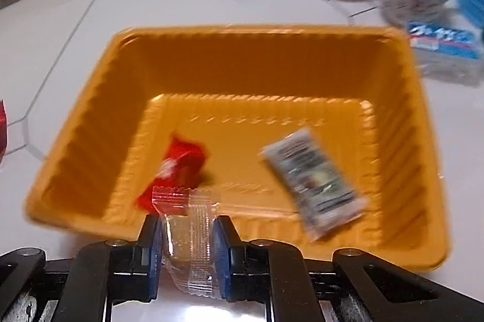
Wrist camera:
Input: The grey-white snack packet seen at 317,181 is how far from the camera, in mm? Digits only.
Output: 284
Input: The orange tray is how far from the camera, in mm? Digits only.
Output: 243
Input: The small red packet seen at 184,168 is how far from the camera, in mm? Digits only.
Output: 309
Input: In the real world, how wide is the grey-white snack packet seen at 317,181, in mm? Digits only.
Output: 42
